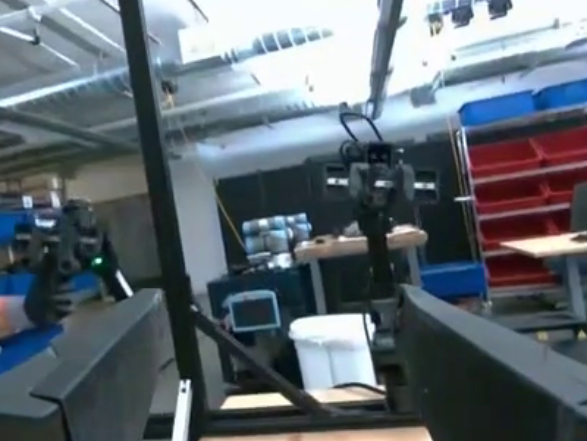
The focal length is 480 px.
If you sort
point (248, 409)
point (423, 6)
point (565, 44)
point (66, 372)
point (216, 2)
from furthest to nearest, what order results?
point (565, 44), point (423, 6), point (216, 2), point (248, 409), point (66, 372)

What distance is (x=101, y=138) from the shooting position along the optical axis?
4.979 metres

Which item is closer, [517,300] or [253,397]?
[253,397]

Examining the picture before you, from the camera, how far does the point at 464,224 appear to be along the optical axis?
4.374 metres

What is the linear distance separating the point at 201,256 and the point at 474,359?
4544mm

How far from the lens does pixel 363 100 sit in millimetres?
5116

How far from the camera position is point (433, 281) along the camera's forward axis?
3869 millimetres

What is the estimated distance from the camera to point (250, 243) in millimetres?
2969

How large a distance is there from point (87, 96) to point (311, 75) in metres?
2.294

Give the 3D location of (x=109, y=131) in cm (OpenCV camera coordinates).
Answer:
(-203.6, -98.1, 503.4)

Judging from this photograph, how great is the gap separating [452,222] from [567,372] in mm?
4499

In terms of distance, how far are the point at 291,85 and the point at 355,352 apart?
3319 millimetres

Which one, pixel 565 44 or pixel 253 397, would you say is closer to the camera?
pixel 253 397

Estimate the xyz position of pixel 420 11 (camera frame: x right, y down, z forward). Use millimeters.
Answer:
(1039, -1746, 4132)

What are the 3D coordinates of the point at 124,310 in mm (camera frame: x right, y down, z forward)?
(-32, 17, 87)

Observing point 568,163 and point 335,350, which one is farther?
point 568,163

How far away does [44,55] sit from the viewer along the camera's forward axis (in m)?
4.053

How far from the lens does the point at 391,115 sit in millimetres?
5044

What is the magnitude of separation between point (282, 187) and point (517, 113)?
2.113m

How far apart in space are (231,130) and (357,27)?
1.647m

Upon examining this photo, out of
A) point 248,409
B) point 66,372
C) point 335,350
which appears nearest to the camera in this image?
point 66,372

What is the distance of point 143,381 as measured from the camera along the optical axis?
0.091 meters

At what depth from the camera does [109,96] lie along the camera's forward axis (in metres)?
4.717
